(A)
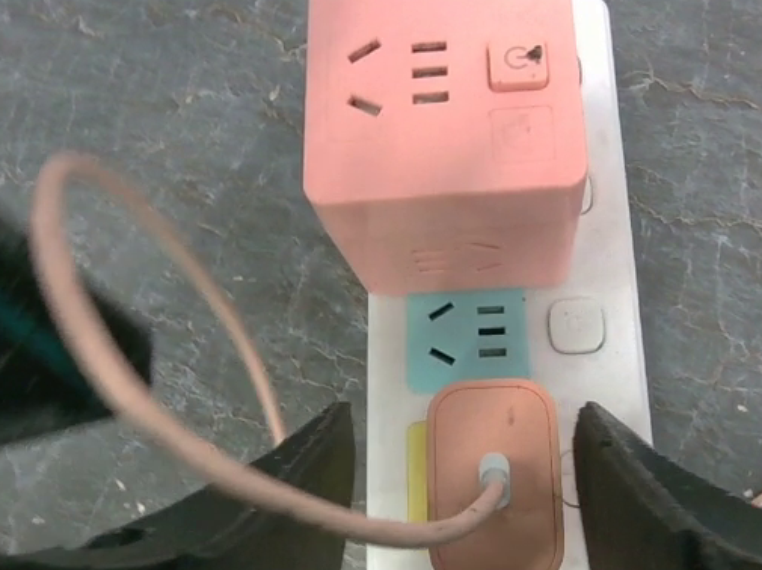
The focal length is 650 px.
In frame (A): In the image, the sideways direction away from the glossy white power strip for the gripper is left.
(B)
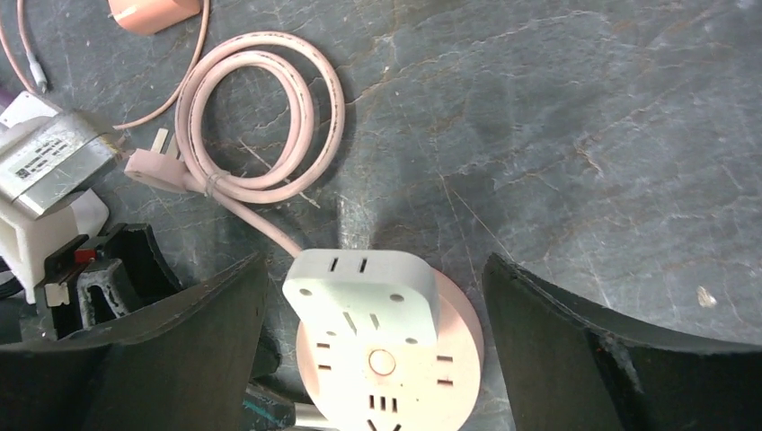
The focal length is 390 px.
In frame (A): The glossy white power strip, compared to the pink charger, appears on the right side in the image.
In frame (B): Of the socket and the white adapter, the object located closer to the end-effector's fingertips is the white adapter.
